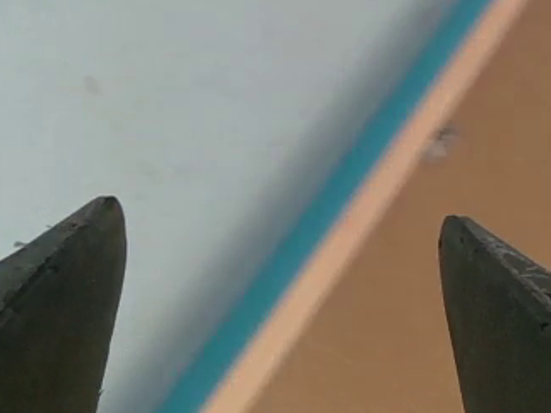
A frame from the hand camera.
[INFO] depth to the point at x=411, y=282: 30.0 cm.
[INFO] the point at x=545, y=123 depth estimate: 34.5 cm.
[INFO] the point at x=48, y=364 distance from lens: 10.6 cm.
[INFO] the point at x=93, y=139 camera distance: 21.6 cm.
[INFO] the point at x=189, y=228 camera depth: 23.9 cm.
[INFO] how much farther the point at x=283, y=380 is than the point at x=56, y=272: 16.0 cm.
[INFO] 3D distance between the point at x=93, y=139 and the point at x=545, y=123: 22.6 cm.
